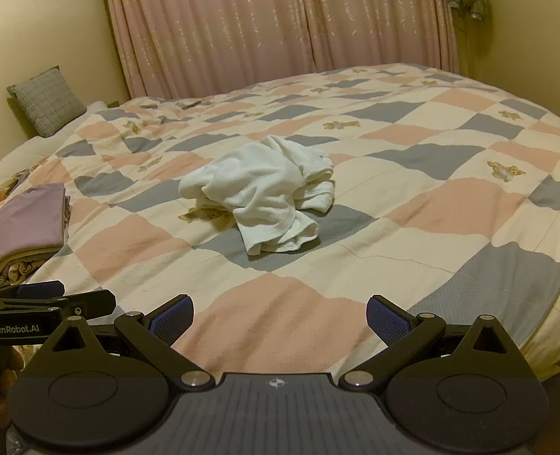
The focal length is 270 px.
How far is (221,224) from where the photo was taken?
1.191 ft

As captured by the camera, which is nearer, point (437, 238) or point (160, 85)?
point (437, 238)

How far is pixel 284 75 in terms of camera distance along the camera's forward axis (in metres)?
1.818

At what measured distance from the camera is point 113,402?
0.041m

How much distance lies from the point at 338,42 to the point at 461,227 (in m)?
1.925

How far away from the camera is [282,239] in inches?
11.74

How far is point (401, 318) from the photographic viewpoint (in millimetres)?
94

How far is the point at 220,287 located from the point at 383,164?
0.278 meters

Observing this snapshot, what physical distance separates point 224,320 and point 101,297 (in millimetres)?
108

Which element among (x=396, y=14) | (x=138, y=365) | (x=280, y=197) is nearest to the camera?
(x=138, y=365)

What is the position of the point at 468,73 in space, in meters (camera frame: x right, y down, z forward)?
(1.574, -1.300, 1.619)

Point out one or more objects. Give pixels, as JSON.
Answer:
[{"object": "grey cushion", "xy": [46, 100]}, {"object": "purple garment", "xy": [23, 221]}]

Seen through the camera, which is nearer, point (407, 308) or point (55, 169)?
point (407, 308)

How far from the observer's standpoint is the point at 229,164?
345mm

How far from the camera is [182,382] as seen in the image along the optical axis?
0.053 m

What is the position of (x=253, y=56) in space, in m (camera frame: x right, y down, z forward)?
(-0.194, -1.259, 1.726)

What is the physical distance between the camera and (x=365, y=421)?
0.042 meters

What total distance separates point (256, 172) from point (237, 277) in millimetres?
129
